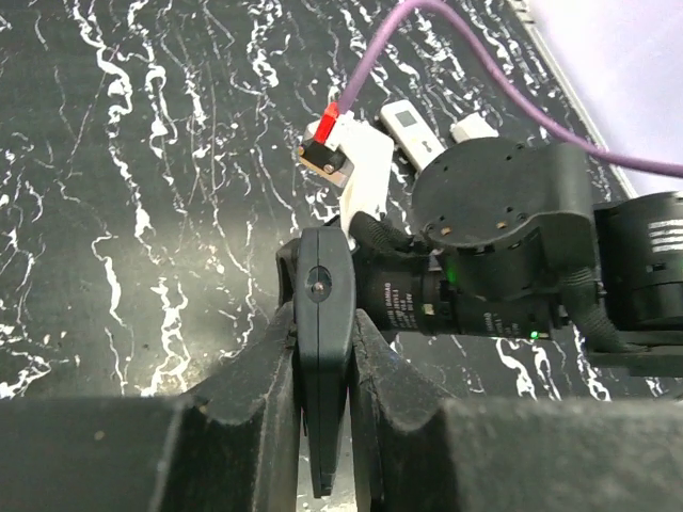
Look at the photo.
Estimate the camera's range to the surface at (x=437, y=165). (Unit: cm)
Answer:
About 20.6 cm
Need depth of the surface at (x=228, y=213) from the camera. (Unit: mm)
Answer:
About 460 mm
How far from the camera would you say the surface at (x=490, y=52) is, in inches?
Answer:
About 30.0 in
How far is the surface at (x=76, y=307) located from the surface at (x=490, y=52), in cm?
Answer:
About 71.4 cm
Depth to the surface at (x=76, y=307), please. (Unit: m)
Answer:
About 0.371 m
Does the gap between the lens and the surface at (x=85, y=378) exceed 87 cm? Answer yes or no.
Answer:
No
